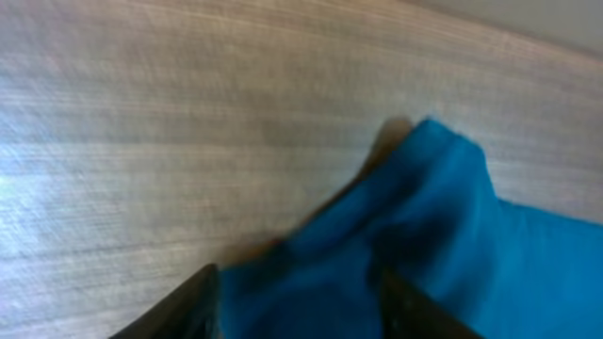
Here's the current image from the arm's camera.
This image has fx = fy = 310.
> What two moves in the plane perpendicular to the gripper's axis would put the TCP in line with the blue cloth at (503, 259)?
right by 0.143 m, then down by 0.078 m
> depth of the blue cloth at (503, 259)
0.213 m
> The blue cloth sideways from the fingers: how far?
right by 0.143 m
